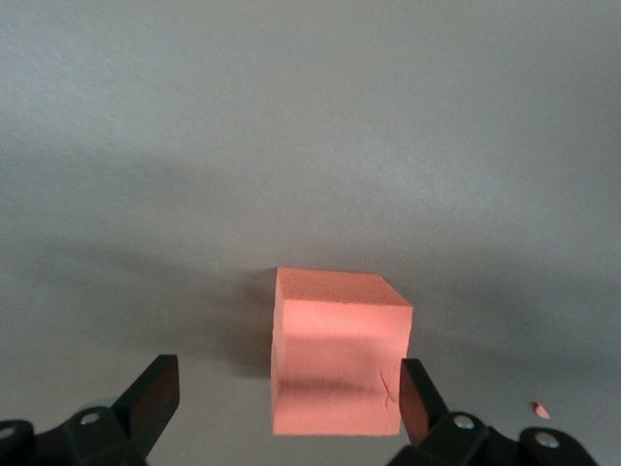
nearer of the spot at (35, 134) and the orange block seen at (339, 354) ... orange block seen at (339, 354)
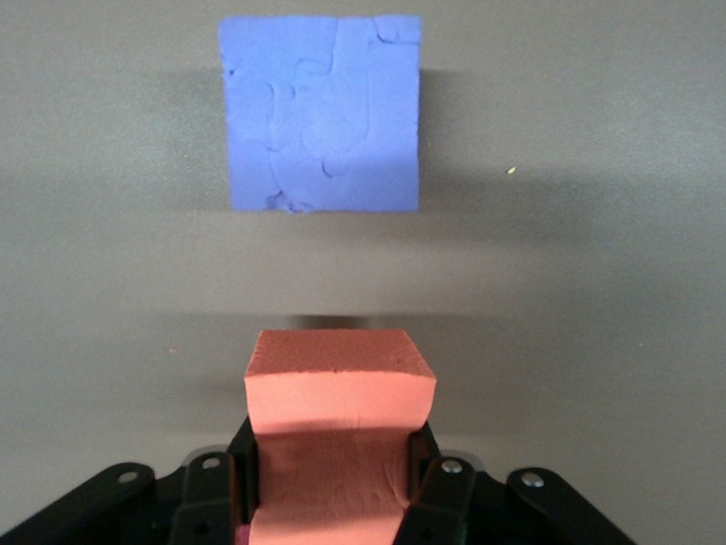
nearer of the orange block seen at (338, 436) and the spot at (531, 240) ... orange block seen at (338, 436)
